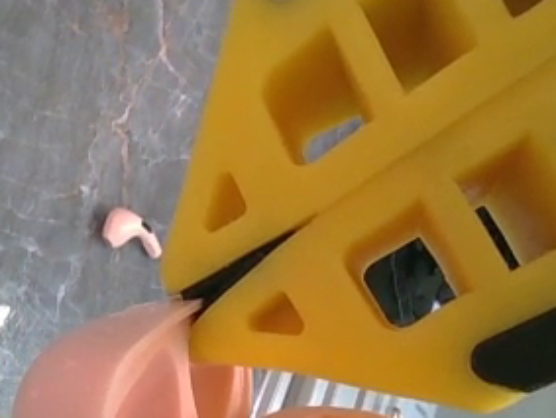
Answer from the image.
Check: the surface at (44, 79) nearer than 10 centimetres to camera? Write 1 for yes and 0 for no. 0
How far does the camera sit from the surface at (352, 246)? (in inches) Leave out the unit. 3.0
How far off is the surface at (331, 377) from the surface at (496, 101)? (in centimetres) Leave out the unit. 3.1
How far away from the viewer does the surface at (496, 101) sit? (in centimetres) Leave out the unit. 6.8
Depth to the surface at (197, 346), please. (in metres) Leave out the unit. 0.083
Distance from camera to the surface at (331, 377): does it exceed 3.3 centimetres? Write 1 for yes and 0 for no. 1
